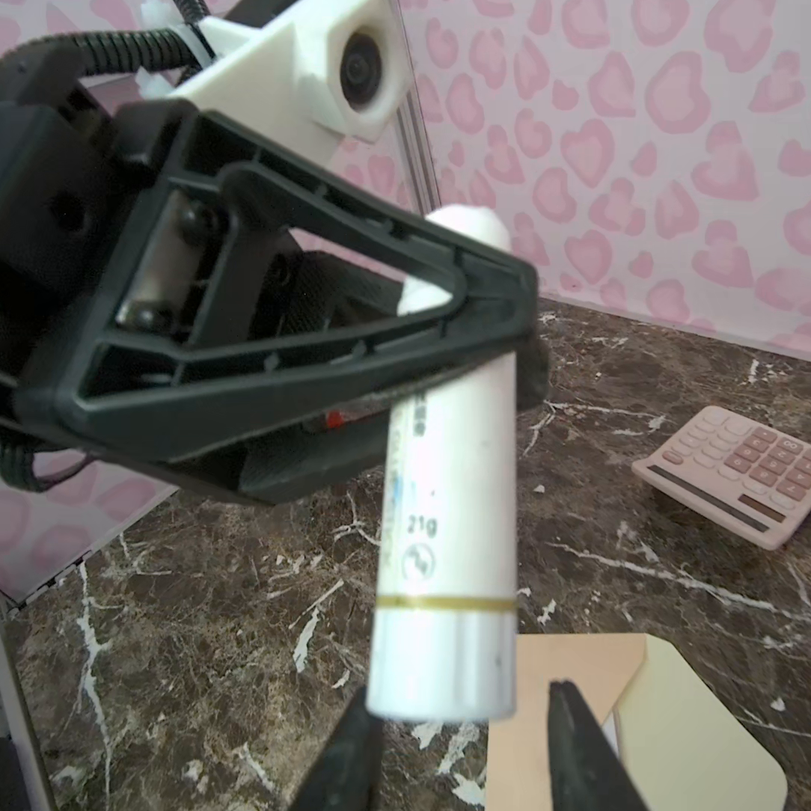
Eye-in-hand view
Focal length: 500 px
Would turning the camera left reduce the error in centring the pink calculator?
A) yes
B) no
B
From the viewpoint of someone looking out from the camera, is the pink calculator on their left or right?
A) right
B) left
A
